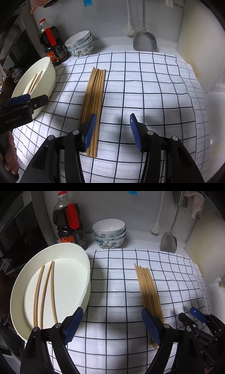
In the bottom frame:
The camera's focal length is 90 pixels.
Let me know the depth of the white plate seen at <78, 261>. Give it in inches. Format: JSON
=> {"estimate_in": 9.5}
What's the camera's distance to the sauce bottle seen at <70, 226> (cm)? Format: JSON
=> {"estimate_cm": 21.3}
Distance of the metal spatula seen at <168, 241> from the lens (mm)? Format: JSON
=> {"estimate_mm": 265}
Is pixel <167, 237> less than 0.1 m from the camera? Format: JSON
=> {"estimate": false}
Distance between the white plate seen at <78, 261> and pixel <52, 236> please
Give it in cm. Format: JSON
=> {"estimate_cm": 23.4}
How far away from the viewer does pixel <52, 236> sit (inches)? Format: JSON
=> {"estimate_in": 10.9}
